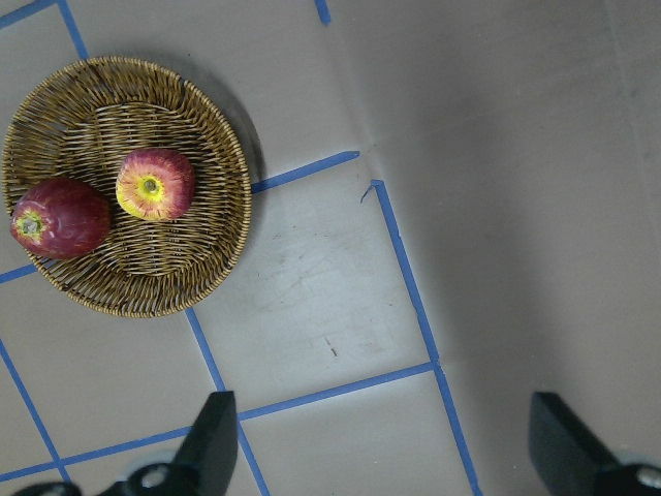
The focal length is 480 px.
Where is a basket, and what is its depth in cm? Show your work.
Pixel: (104, 107)
Endpoints: (69, 66), (186, 307)
Apparent span = √((186 − 69)² + (307 − 66)²) = 268 px
Physical span ≈ 24.9 cm
Distance from the camera = focal length × physical span ÷ apparent span = 480 × 24.9 ÷ 268 = 44.6 cm
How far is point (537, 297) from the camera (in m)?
0.493
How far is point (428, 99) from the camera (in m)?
0.455
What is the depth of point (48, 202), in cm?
43.4
